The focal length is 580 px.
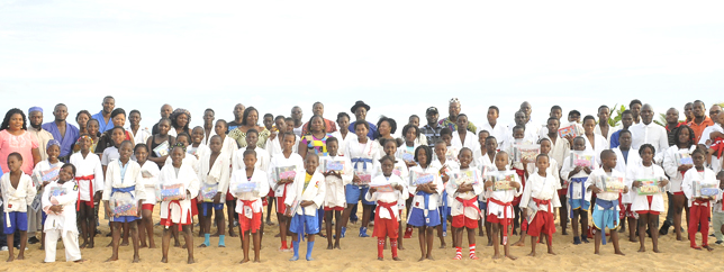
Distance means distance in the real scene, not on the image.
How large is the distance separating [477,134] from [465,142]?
0.93 metres

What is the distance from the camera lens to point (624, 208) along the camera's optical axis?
884 centimetres

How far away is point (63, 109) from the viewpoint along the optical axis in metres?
9.12

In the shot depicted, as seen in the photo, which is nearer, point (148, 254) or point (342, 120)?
point (148, 254)

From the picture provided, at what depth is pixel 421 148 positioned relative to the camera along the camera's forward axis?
7931mm

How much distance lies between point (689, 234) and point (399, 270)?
4755 mm

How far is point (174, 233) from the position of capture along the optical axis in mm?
8651

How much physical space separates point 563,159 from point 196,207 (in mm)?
5952

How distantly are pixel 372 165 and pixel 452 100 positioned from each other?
228 centimetres

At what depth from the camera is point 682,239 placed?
31.0 feet

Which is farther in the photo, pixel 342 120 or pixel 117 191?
pixel 342 120

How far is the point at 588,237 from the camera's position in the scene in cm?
956

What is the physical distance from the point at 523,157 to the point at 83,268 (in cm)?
649

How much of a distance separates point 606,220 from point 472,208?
6.83 ft

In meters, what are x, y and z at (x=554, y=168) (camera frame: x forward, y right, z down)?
(8.86, 2.96, 0.49)

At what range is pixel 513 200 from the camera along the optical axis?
28.1ft

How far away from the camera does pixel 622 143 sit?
9.07 m

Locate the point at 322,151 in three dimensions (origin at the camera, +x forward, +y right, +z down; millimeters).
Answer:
(9062, -629, 240)

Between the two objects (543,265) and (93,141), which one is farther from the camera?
(93,141)

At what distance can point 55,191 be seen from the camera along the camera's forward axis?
762 centimetres

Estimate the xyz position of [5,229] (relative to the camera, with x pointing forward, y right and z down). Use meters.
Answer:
(7.82, -4.89, 1.29)
